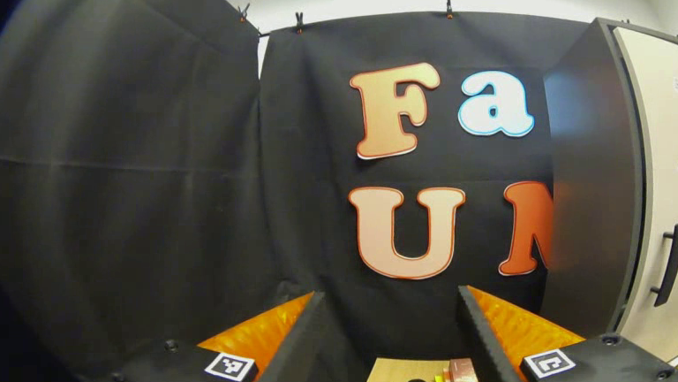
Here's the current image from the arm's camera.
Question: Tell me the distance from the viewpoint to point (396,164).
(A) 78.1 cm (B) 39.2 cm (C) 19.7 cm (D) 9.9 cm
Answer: A

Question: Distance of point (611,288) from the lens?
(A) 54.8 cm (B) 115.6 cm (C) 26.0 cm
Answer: C

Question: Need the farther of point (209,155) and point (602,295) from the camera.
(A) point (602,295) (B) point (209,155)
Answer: B

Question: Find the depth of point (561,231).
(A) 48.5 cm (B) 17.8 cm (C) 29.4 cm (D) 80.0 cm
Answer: A

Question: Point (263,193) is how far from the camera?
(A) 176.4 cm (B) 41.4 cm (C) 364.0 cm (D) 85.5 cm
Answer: D

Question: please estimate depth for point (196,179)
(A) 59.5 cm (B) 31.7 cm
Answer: A

